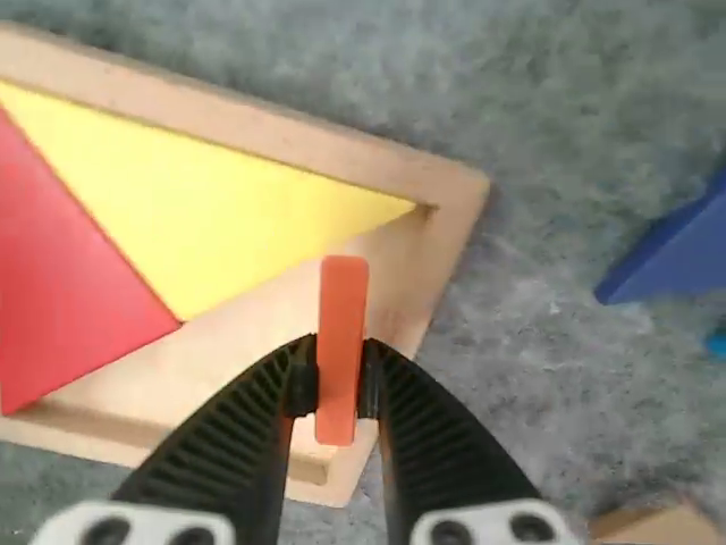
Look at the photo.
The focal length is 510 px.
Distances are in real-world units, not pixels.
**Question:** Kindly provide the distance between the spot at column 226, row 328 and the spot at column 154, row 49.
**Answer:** Roughly 7.7 cm in a straight line.

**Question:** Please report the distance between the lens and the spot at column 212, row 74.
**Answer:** 11.8 cm, roughly.

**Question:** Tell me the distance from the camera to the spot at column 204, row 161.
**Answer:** I'd estimate 11.5 cm.

